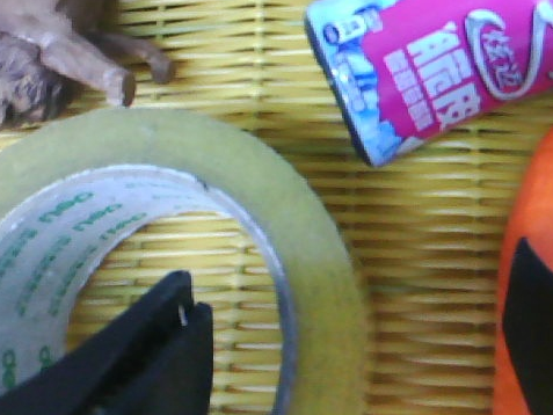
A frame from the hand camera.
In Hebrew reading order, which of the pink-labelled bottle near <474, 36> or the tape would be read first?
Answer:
The pink-labelled bottle
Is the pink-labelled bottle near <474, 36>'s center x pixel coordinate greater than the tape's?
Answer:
Yes
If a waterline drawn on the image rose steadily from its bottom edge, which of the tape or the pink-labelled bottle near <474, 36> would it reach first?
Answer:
The tape
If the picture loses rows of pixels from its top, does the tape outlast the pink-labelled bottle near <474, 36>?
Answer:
Yes
